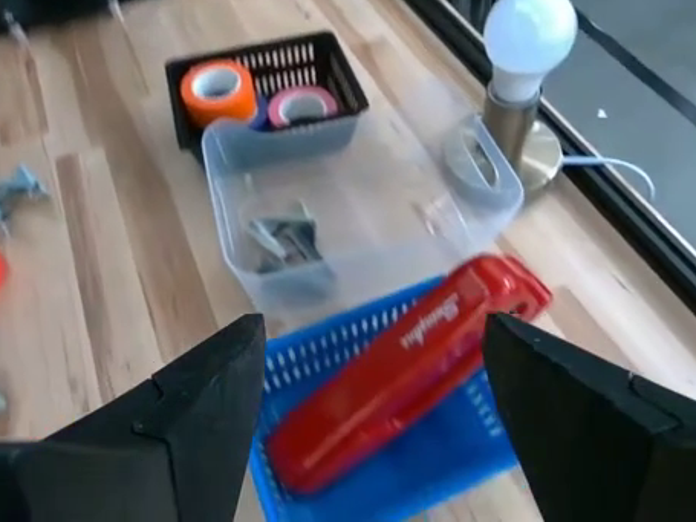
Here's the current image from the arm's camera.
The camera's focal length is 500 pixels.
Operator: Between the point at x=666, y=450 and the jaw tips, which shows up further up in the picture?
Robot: The jaw tips are further up in the picture.
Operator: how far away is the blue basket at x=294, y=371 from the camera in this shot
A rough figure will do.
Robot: The camera depth at the blue basket at x=294, y=371 is 12 inches.
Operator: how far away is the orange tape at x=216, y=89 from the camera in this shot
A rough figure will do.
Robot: The camera depth at the orange tape at x=216, y=89 is 18 inches.
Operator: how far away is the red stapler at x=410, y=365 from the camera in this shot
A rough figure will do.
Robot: The camera depth at the red stapler at x=410, y=365 is 9 inches.
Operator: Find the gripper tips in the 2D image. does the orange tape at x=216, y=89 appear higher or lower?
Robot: In the 2D image, the orange tape at x=216, y=89 appears higher than the gripper tips.
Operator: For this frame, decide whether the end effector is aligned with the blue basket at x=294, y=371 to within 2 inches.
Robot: No.
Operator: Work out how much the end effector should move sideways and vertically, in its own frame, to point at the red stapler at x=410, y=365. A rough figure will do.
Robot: The sideways and vertical offset from the gripper's axis to the red stapler at x=410, y=365 is 1 inch right and 3 inches down.
